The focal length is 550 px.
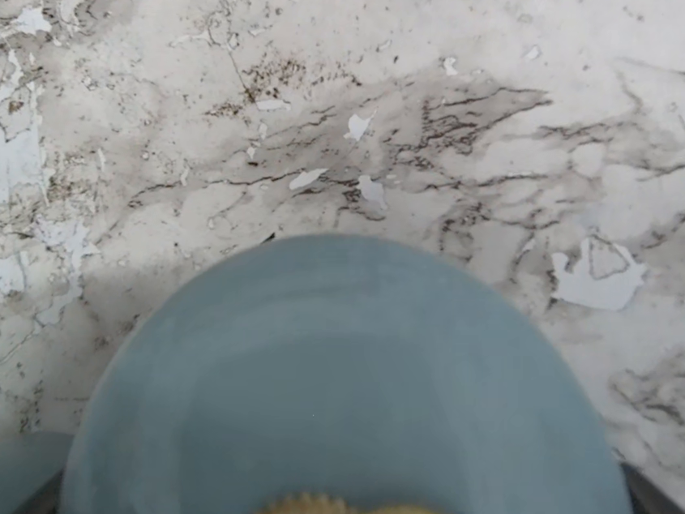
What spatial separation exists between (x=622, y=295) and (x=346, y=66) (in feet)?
0.342

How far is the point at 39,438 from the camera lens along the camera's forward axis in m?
0.161

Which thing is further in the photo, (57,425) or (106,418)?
(57,425)

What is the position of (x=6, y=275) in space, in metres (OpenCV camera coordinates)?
(-0.108, 0.005, 0.174)

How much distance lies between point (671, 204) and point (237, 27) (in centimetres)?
14.4

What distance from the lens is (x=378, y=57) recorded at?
0.564ft

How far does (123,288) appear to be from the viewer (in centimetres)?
17.1

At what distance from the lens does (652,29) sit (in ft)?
0.546

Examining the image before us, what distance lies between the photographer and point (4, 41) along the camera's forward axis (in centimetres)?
18.2

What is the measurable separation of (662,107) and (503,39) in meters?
0.051

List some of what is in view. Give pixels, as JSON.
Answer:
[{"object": "glossy blue canister", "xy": [331, 381]}]

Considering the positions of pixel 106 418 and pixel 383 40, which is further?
pixel 383 40

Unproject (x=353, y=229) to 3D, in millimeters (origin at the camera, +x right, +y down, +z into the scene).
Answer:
(3, -8, 168)

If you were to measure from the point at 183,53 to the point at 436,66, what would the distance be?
0.277ft

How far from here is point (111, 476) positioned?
2.94 inches

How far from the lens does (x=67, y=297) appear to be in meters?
0.172

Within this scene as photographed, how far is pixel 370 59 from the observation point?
172mm
